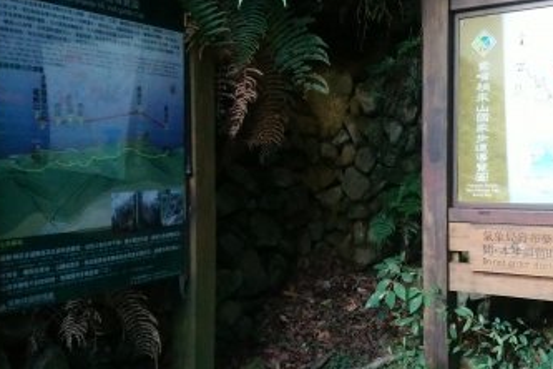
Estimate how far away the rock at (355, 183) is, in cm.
428.5
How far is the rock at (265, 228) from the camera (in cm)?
402.7
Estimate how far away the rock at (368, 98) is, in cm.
421.5
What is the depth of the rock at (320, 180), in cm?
436.3
